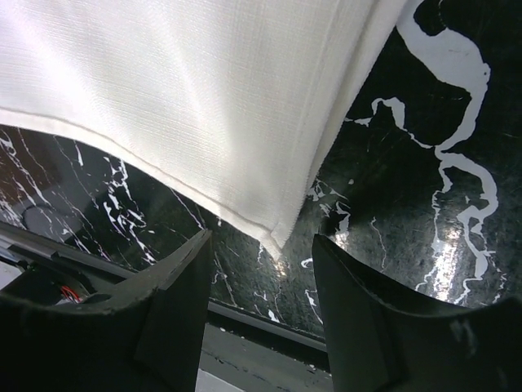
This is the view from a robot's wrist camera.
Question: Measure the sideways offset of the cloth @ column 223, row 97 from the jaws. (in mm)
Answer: 14 mm to the left

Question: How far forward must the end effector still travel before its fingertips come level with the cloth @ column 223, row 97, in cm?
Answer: 3 cm

